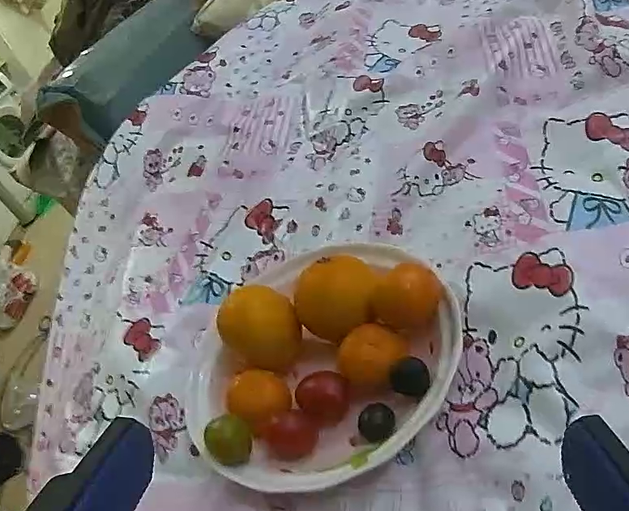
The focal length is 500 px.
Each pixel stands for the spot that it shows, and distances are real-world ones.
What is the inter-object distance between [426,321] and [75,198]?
79.2 centimetres

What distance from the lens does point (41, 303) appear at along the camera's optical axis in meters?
1.771

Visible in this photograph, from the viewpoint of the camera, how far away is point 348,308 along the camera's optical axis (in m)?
0.319

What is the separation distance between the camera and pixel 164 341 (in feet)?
1.328

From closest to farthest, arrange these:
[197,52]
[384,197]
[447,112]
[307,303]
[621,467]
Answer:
[621,467] < [307,303] < [384,197] < [447,112] < [197,52]

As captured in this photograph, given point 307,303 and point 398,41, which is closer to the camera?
point 307,303

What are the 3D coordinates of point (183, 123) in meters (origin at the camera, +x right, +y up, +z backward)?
(-0.168, 0.168, -0.610)

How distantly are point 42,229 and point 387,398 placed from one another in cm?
251.9

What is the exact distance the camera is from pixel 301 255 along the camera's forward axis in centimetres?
39.6

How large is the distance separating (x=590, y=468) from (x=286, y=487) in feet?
0.657

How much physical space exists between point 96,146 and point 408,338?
19.27 inches

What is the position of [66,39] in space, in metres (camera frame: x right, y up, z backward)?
(-0.527, 0.456, -0.892)

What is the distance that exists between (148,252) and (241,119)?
0.689 feet

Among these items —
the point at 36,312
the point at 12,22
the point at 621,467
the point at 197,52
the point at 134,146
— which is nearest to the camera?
the point at 621,467

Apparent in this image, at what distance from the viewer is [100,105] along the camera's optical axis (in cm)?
58.2

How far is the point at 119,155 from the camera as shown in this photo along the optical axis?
58.1 centimetres

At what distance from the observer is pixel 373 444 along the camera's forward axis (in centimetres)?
27.7

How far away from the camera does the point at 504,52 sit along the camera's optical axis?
460mm

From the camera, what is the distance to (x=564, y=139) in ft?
1.208

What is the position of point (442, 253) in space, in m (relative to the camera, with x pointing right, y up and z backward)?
(0.092, 0.002, -0.353)

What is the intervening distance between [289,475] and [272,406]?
49 millimetres

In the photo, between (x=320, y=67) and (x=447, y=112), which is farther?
(x=320, y=67)

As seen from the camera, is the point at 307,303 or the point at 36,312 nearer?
the point at 307,303
